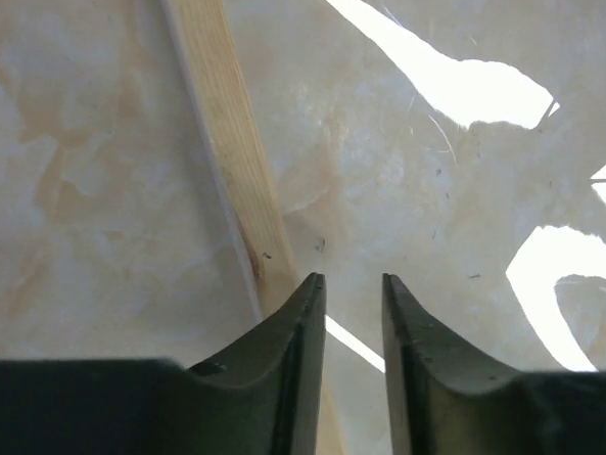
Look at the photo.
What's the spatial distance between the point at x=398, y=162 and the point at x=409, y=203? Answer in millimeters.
20 millimetres
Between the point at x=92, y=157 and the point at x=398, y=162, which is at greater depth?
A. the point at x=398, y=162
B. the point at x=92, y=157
A. the point at x=398, y=162
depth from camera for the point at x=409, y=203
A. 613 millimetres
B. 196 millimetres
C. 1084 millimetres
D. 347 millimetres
B. 196 millimetres
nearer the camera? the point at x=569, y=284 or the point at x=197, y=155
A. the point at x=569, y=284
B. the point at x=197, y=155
B. the point at x=197, y=155
